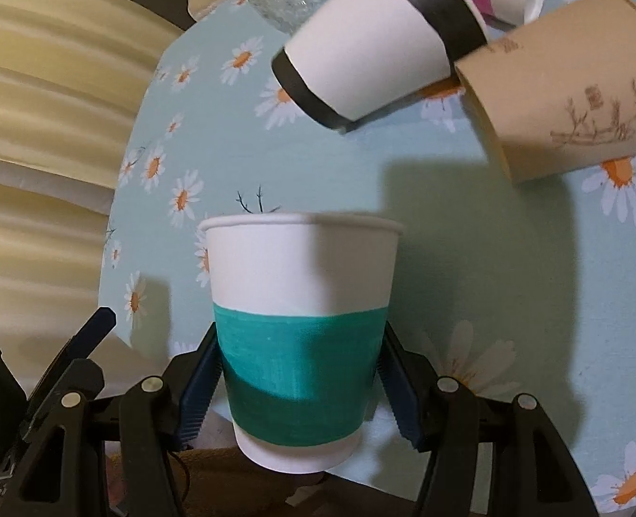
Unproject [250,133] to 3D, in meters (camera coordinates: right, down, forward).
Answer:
(-0.049, -0.092, 0.197)

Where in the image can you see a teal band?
(300, 340)

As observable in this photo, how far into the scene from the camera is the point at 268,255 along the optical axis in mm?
76

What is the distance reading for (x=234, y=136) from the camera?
0.682 feet

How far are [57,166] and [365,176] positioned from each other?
0.87 m

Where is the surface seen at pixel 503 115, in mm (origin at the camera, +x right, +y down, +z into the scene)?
(56, -42, 67)

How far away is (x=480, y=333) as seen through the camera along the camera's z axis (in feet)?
0.34

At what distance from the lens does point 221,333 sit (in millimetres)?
91

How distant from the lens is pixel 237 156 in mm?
201

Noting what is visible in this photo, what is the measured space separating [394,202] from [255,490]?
18.54 inches

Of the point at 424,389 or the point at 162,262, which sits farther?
the point at 162,262

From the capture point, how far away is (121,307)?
0.29 m

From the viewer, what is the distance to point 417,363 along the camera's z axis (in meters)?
0.09

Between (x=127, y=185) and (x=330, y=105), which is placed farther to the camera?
(x=127, y=185)

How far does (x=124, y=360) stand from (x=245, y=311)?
3.134 feet

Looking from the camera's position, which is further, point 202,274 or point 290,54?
point 202,274

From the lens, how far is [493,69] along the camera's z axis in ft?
0.21

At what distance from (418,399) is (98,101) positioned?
39.32 inches
